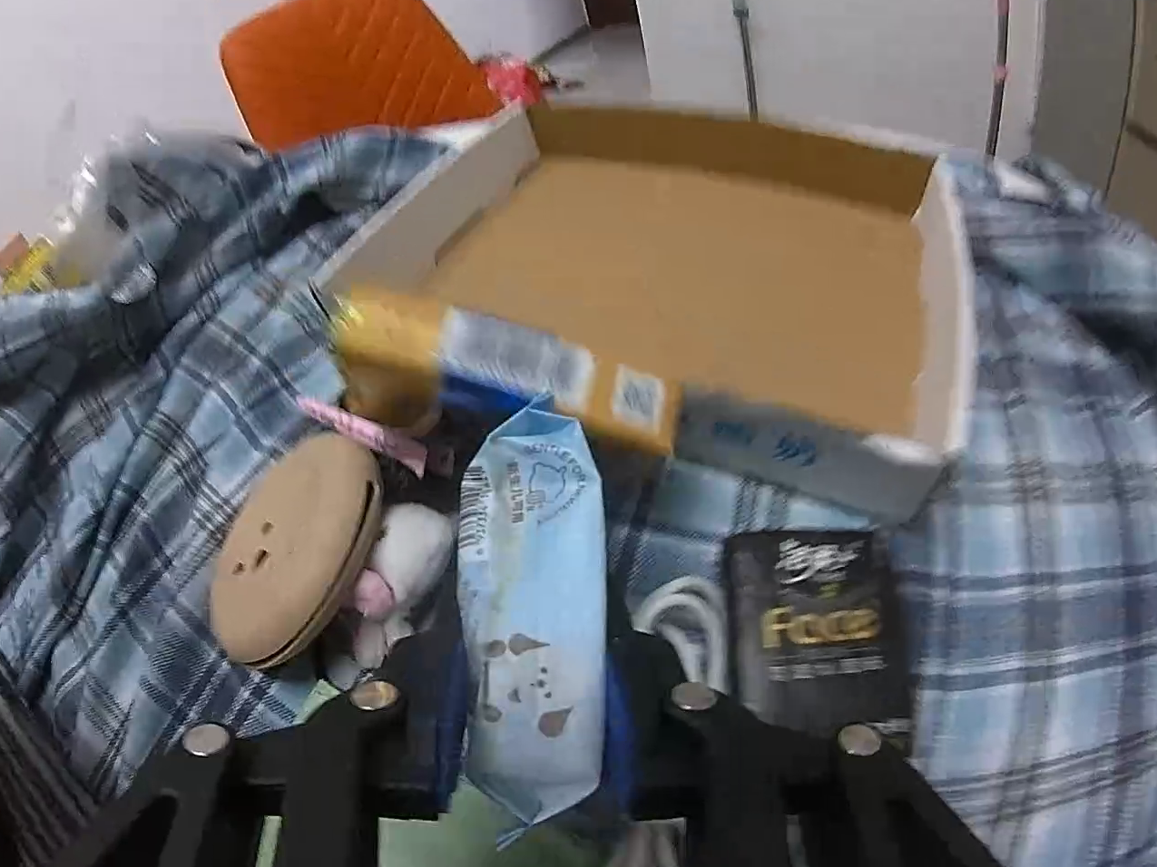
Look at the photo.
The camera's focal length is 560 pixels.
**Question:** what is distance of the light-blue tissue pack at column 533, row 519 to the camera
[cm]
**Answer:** Roughly 11 centimetres from the viewpoint.

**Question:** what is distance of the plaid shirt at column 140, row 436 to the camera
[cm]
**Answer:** Roughly 24 centimetres from the viewpoint.

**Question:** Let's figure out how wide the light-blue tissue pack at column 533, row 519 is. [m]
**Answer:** Around 0.03 metres across.

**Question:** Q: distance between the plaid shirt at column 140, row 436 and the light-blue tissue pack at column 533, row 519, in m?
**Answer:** The distance is about 0.24 metres.

